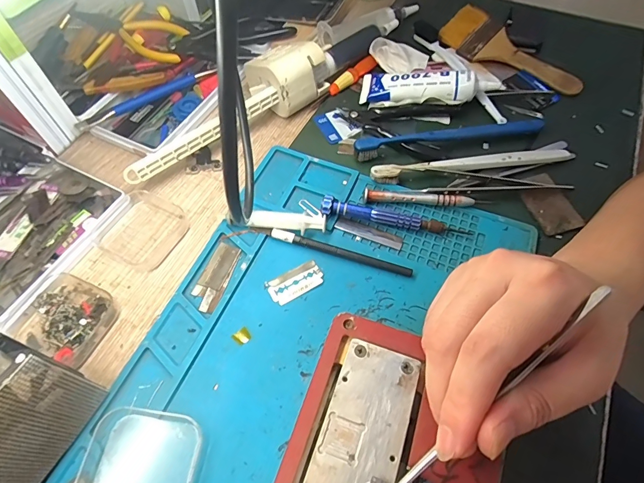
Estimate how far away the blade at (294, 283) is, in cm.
29.9
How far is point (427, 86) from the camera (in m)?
0.38
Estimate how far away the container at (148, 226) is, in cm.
32.6
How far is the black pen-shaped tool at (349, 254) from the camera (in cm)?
30.9
